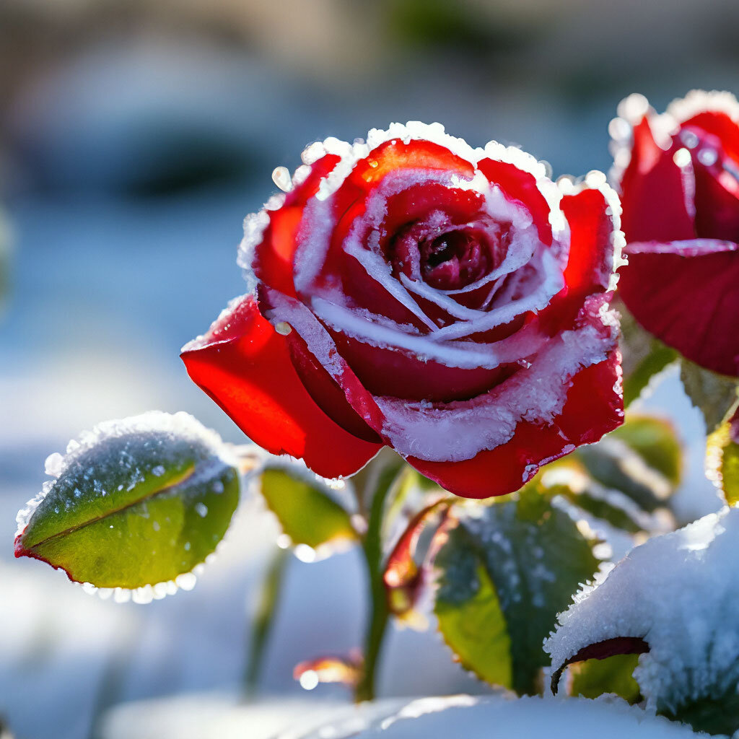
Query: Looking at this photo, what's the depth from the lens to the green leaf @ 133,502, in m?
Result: roughly 0.224m
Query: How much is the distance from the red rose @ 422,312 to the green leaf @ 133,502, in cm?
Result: roughly 7.4cm
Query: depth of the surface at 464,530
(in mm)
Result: roughly 249mm
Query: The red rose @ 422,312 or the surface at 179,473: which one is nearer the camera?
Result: the red rose @ 422,312
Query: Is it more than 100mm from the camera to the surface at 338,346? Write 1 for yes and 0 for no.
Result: 1
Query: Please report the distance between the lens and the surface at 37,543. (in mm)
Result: roughly 207mm
